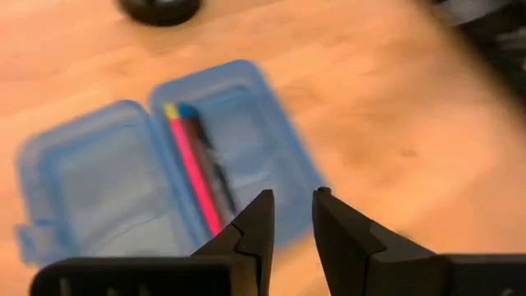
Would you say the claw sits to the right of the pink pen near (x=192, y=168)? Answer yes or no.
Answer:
Yes
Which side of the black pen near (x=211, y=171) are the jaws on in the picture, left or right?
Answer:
Right
